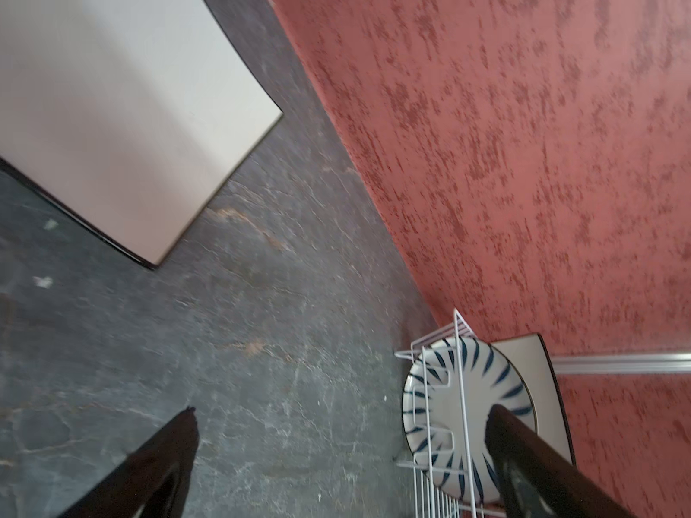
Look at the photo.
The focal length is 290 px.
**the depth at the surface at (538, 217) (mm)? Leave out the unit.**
522

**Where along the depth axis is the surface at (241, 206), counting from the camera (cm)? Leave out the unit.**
27.4

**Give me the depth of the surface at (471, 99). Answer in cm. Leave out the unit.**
41.9

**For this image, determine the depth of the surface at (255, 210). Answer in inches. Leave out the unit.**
11.3

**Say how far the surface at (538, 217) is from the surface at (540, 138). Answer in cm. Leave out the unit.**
14.2

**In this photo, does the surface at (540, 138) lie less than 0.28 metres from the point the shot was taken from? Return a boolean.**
false

